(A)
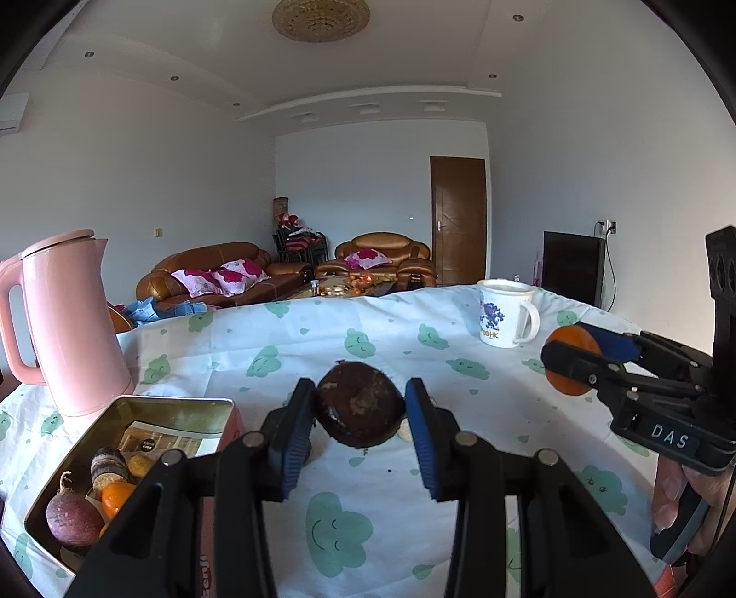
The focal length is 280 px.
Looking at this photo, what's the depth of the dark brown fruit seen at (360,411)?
Its depth is about 10.6 centimetres.
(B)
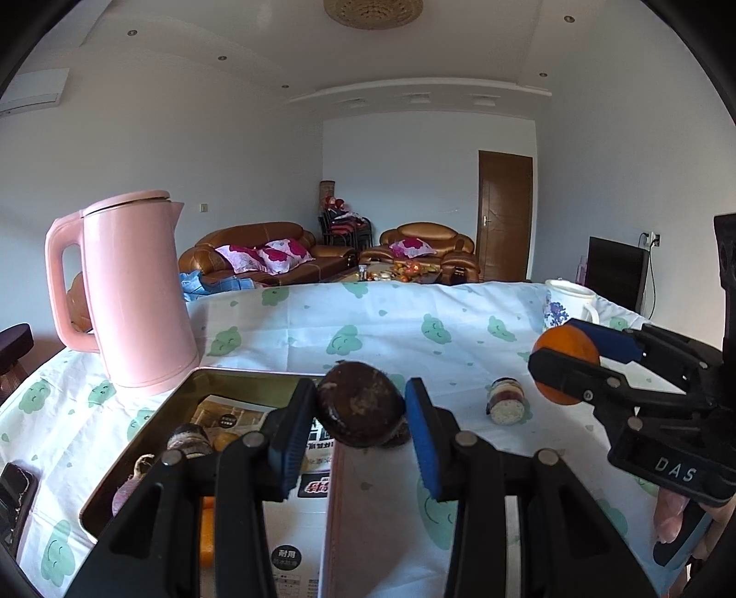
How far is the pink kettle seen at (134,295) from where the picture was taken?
About 22.8 centimetres.
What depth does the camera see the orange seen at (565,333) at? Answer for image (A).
Roughly 14.4 centimetres.
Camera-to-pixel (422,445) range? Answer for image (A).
Depth: 8.5 centimetres.
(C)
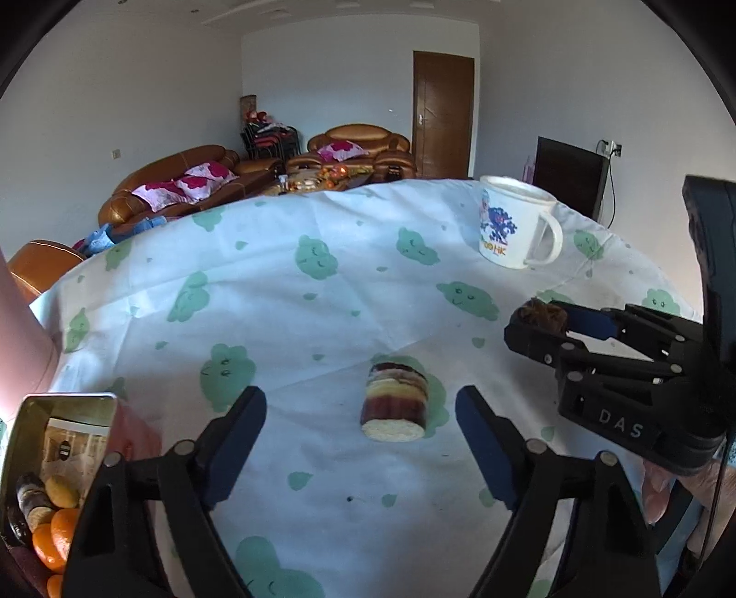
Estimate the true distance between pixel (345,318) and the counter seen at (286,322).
It comes to 5.0 centimetres.
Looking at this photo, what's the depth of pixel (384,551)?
Pixel (384,551) sits about 10.1 centimetres away.
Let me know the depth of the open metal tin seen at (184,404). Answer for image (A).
The depth is 21.6 centimetres.
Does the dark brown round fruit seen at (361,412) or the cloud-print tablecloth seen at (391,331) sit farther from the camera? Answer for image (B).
Farther: the cloud-print tablecloth
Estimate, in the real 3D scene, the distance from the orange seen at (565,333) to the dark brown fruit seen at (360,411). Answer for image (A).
They're about 13.9 centimetres apart.
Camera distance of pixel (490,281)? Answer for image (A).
Close to 44.6 centimetres.
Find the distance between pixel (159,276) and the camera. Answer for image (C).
That's 25.9 centimetres.
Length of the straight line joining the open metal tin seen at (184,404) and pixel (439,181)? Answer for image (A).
roughly 450.3 centimetres
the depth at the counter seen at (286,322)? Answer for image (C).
About 23.3 centimetres from the camera.
